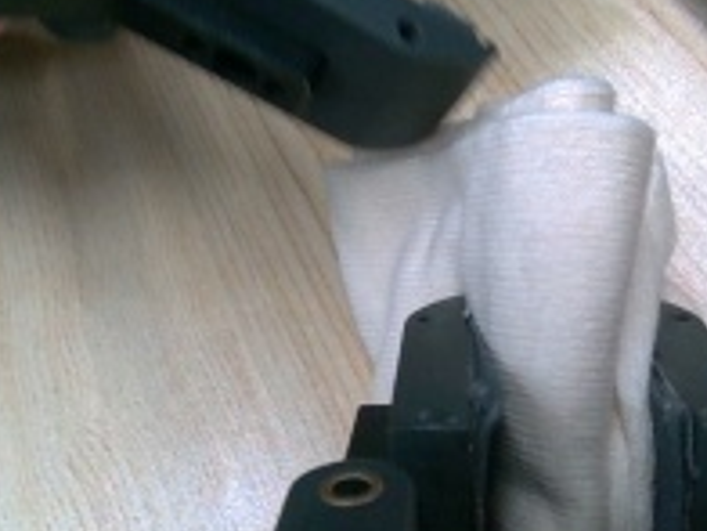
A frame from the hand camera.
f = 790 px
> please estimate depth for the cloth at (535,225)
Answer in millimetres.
Approx. 75mm
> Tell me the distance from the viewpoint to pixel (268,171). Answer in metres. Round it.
Approx. 0.16m
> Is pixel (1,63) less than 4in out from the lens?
No
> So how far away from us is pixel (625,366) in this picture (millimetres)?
Approx. 75mm
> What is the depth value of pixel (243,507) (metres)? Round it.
Approx. 0.13m
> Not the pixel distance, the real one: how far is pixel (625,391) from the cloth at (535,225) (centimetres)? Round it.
Approx. 2cm
